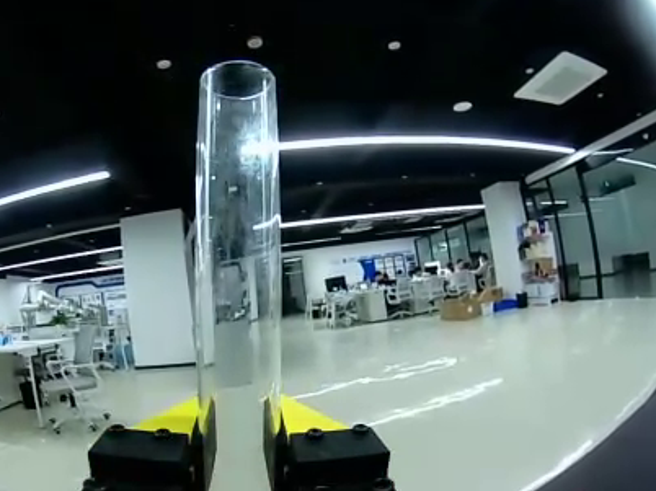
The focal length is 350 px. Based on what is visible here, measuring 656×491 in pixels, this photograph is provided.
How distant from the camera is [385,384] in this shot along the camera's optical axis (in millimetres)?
3042

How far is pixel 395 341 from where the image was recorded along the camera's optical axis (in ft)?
15.169

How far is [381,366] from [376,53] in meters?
3.076

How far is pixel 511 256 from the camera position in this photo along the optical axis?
226.49 inches

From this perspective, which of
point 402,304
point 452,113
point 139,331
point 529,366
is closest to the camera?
point 529,366

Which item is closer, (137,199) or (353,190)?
(137,199)

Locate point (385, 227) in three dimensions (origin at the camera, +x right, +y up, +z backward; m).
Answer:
(1.072, 0.335, -6.304)

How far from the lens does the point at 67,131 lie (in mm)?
2269

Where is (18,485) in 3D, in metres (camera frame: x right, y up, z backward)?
(-1.678, -1.389, -0.986)

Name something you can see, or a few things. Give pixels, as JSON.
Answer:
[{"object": "clear glass test tube", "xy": [240, 304]}]

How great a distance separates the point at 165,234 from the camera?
14.919 ft

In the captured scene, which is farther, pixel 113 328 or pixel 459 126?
pixel 113 328

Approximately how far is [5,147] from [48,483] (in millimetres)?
2858

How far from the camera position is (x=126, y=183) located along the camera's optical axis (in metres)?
3.467

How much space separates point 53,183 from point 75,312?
68.78 inches

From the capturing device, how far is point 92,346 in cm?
235.6

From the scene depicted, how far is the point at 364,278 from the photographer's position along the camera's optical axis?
6238mm

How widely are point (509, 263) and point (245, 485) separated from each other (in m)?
6.641
